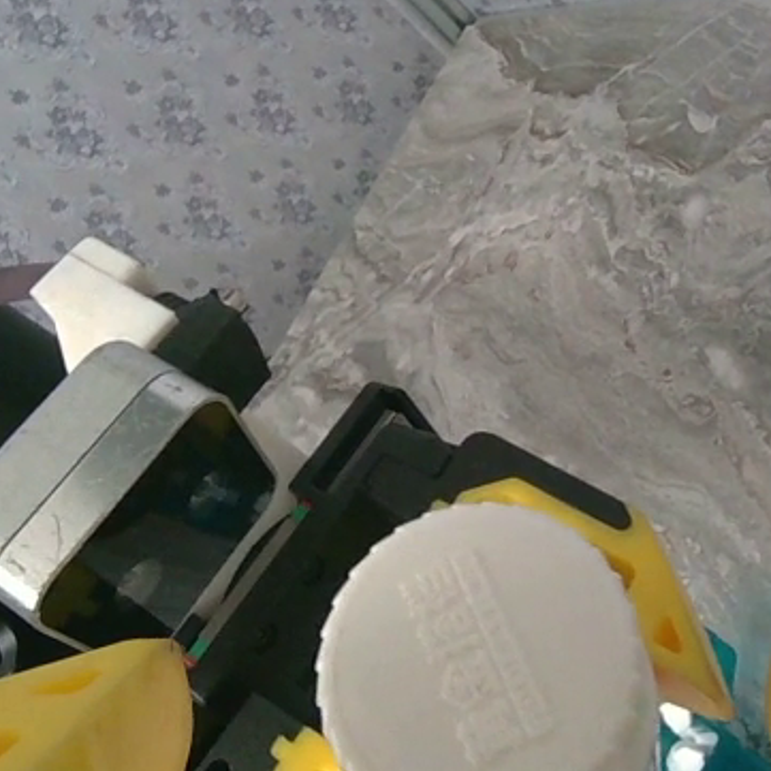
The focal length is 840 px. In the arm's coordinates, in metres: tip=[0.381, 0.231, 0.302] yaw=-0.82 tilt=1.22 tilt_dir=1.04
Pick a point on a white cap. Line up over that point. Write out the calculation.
White cap: at (488, 682)
Spot straight below the gripper: (505, 684)
Gap right in the image: about -0.002 m
Gap up in the image: about 0.001 m
Image right, in the arm's axes = (cos(yaw), sin(yaw)) = (cos(-0.82), sin(-0.82)) = (0.682, -0.731)
Image up, in the arm's axes = (-sin(yaw), cos(yaw)) = (0.731, 0.682)
Move = gap right * image right + gap up * image up = -0.002 * (0.682, -0.731) + 0.001 * (0.731, 0.682) = (-0.001, 0.002) m
Target = tip + move = (0.381, 0.231) + (-0.001, 0.002) = (0.380, 0.233) m
Length of the move = sqrt((-0.001)^2 + 0.002^2) = 0.002 m
Already lined up (within 0.02 m)? 0.002 < 0.02, so yes
